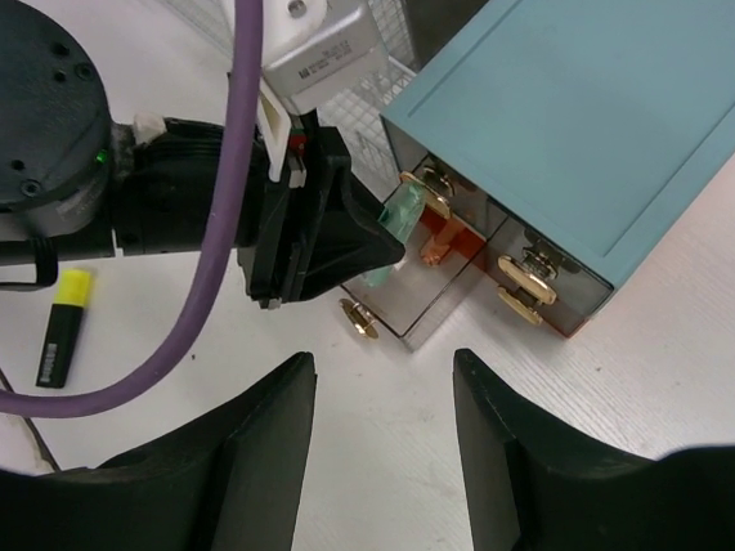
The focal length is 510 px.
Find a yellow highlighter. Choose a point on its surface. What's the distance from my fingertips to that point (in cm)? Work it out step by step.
Where the fingertips would meet: pixel (383, 363), depth ≈ 14.9 cm
Yellow highlighter: pixel (74, 287), depth ≈ 45.0 cm
Ahead = object depth - fingertip depth = 45.0 - 14.9 = 30.1 cm
Right of the fingertips ≈ -28.7 cm
Down from the fingertips ≈ -2.8 cm
Straight-line distance = sqrt(ahead^2 + right^2 + down^2) = sqrt(30.1^2 + (-28.7)^2 + (-2.8)^2) = 41.7 cm
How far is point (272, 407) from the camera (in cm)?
10.1
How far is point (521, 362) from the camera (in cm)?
38.8
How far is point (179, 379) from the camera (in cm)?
42.5
